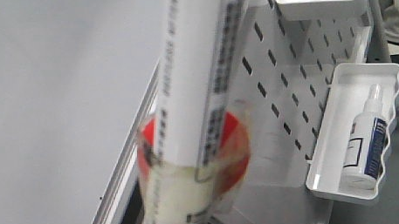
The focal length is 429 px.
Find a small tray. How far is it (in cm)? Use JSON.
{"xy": [326, 188], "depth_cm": 55.2}
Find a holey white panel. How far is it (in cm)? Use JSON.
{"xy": [286, 89], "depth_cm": 48.9}
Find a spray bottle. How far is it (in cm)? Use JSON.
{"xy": [367, 145], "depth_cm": 53.1}
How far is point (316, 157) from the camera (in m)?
0.575
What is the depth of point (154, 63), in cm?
28.8
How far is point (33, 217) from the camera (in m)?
0.223
